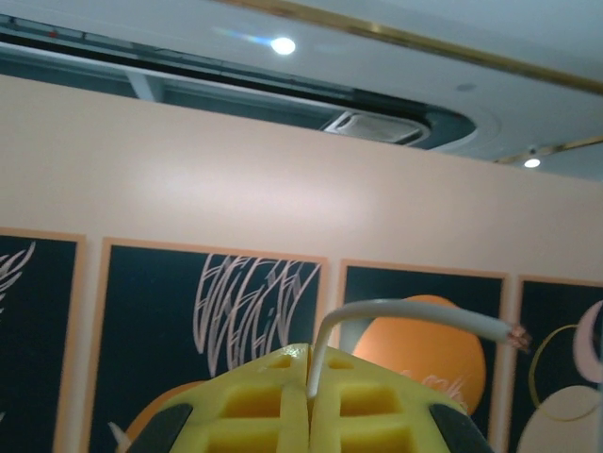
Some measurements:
distance from camera to the point at (286, 315)? -> approximately 57.3 centimetres
Is the point at (104, 282) at a shallower depth than the point at (320, 385)? True or false? -> false
Judge whether the point at (285, 179) lies more than 30 centimetres away from the camera. True or false? -> true
Depth reading at the point at (552, 88)? -> approximately 259.3 centimetres
How far back from the point at (424, 407) is the point at (89, 383) along the optical axis? -> approximately 44.0 centimetres
